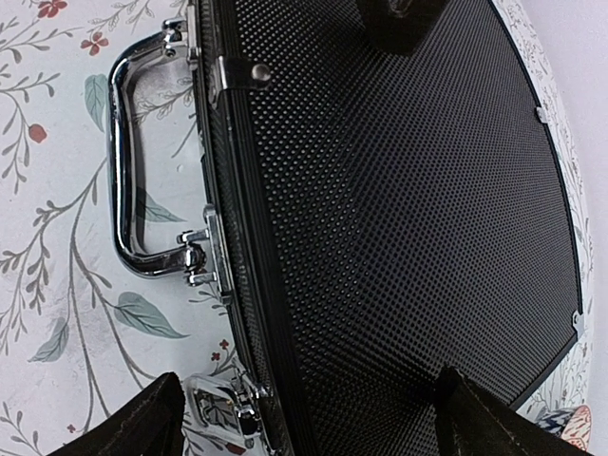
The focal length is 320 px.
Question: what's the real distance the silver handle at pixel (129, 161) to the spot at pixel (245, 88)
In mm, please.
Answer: They're about 65 mm apart.

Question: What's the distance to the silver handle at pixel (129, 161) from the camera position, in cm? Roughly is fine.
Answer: It's about 12 cm away.

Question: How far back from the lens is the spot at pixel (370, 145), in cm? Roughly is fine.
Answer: It's about 10 cm away.

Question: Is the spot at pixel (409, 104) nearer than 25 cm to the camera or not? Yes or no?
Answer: yes

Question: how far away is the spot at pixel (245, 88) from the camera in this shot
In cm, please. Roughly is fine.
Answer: 8 cm.

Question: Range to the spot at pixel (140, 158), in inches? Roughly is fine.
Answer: It's about 5 in away.

